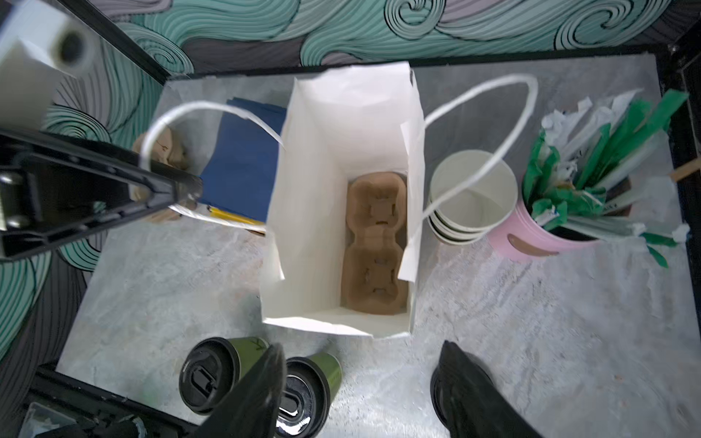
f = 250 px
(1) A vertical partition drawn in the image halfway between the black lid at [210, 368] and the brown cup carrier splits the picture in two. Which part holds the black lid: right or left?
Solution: left
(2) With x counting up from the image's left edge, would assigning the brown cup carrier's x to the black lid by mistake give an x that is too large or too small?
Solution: too large
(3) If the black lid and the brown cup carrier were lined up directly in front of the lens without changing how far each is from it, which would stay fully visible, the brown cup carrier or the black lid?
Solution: the black lid
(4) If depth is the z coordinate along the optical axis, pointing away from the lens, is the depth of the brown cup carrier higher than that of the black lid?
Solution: yes
